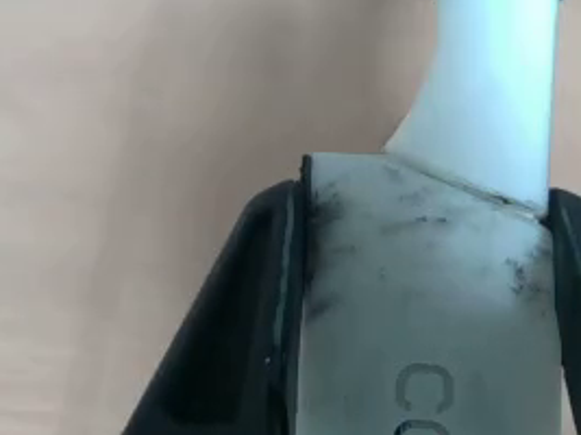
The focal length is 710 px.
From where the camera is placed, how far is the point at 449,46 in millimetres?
135

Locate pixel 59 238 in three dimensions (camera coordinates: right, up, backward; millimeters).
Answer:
(-86, -8, -280)

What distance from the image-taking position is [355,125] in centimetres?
29.3

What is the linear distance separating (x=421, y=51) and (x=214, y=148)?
0.329 feet

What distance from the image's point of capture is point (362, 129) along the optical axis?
0.29m

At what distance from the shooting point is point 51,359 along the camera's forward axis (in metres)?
0.26

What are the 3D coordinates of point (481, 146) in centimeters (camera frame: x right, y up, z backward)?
(3.5, 1.3, -12.8)

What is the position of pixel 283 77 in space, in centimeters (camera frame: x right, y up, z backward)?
(-0.2, 6.0, -30.8)

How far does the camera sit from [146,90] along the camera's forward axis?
30.9 cm

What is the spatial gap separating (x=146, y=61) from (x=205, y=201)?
0.243 feet

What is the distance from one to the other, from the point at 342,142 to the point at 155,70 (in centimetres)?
8.8

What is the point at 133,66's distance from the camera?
1.030 ft

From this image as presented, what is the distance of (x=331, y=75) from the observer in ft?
1.00

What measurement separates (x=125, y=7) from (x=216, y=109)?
68 millimetres

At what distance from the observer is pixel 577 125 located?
283 millimetres

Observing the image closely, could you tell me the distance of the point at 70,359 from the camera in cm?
25.9
